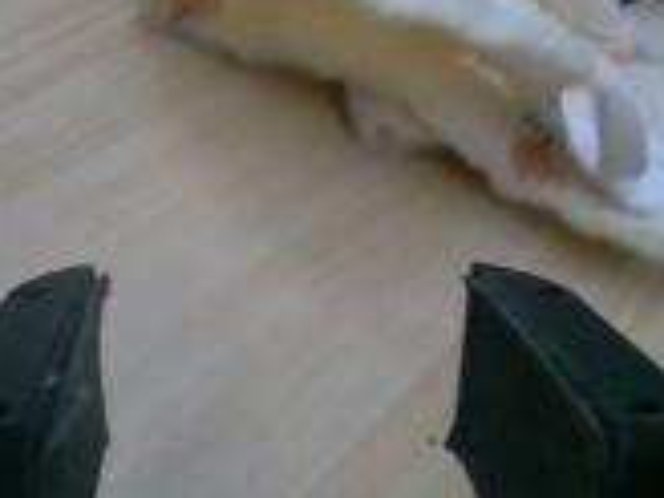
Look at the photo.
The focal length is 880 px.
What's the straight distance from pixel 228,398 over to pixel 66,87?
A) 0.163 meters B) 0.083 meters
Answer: B)
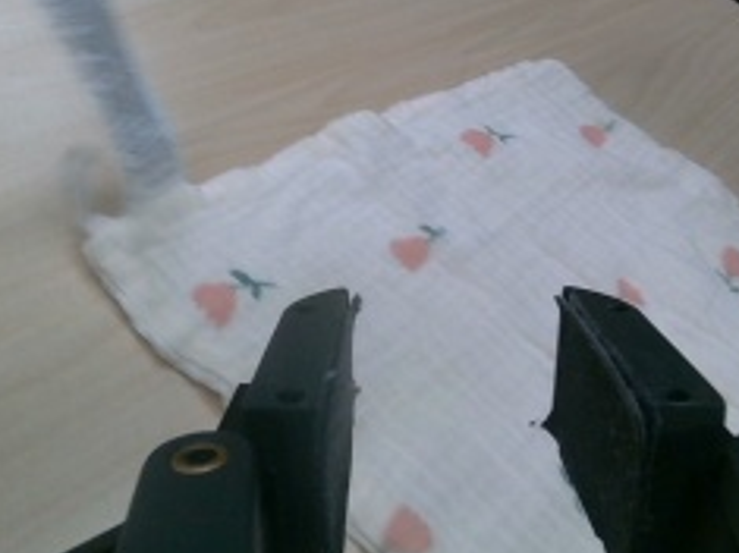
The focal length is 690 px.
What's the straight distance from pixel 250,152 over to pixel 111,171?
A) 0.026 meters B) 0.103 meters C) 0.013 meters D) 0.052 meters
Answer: D)
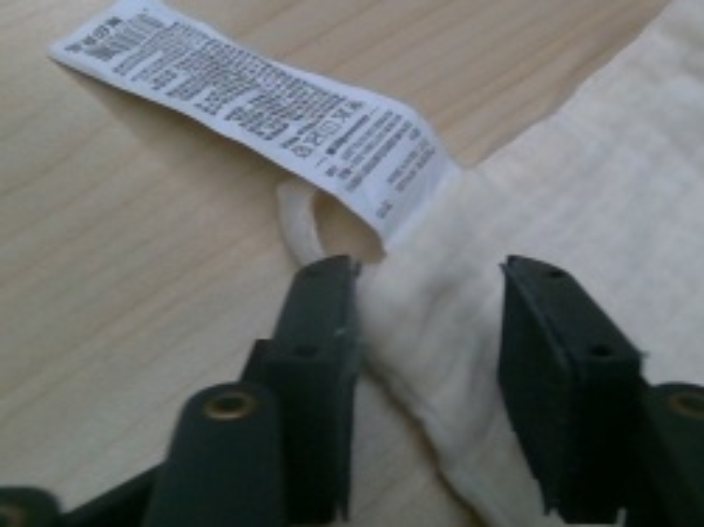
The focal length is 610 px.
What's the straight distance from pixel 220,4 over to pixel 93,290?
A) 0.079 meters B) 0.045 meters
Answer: A)
